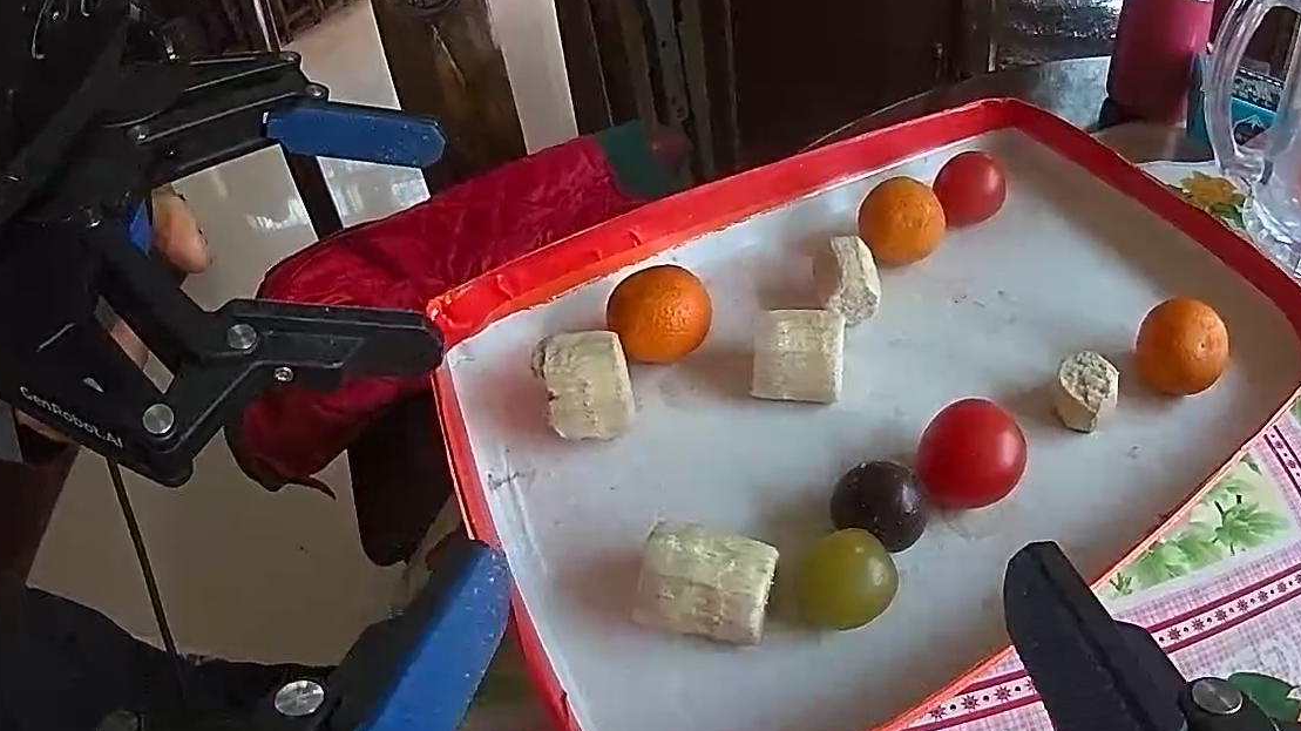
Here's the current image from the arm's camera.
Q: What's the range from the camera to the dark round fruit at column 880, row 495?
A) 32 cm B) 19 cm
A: B)
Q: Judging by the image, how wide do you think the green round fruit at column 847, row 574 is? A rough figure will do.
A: 3 cm
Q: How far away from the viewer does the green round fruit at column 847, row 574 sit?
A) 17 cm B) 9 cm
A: A)
